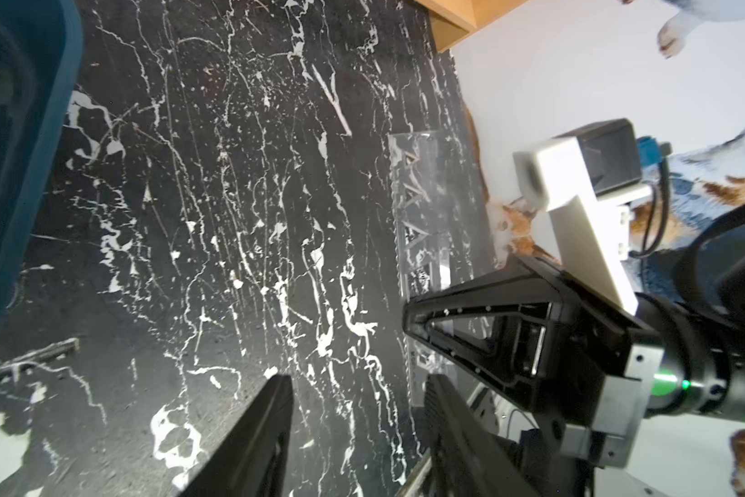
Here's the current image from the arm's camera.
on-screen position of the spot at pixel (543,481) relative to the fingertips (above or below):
below
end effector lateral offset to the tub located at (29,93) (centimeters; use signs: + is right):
-18.1
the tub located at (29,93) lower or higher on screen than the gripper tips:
higher
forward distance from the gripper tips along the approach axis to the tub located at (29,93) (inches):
4.5
